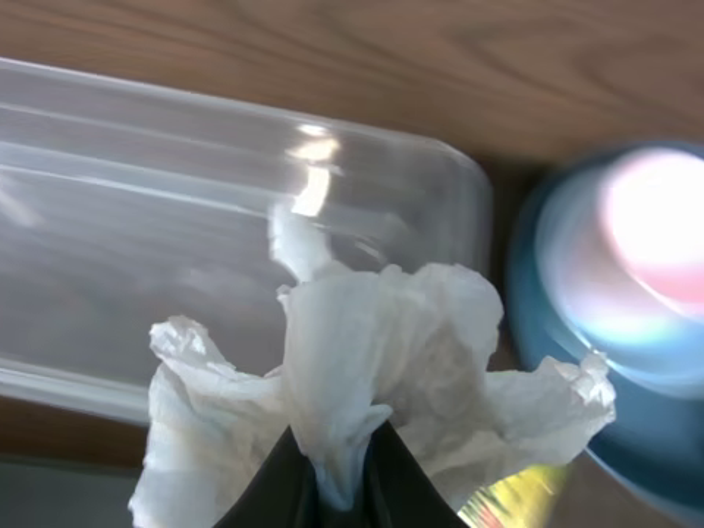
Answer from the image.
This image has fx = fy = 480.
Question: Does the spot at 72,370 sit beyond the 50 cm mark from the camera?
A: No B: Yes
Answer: A

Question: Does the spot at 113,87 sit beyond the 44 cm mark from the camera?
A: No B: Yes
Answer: A

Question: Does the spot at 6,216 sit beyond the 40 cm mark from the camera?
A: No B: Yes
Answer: A

